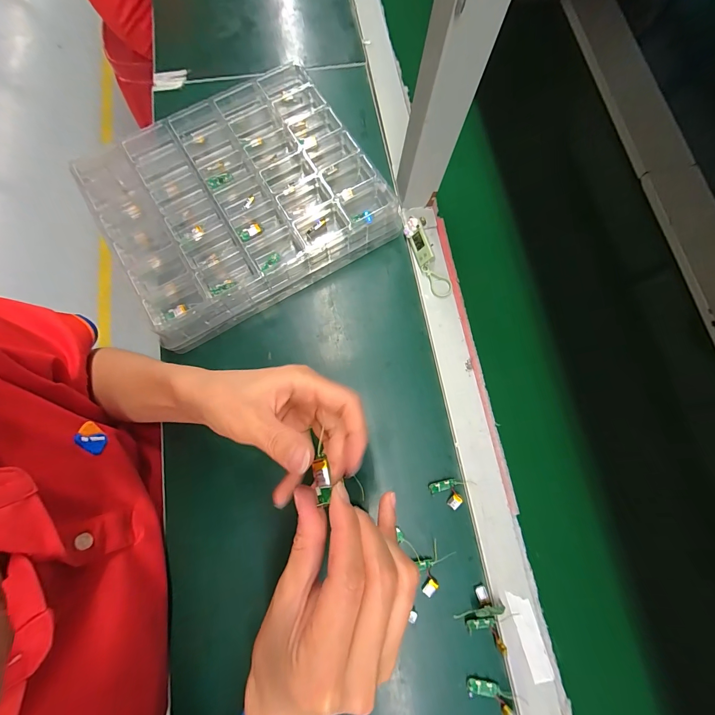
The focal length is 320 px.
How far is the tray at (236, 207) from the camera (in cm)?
38.2
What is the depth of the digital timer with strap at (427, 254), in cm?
38.8
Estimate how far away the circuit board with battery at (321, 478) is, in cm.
18.7
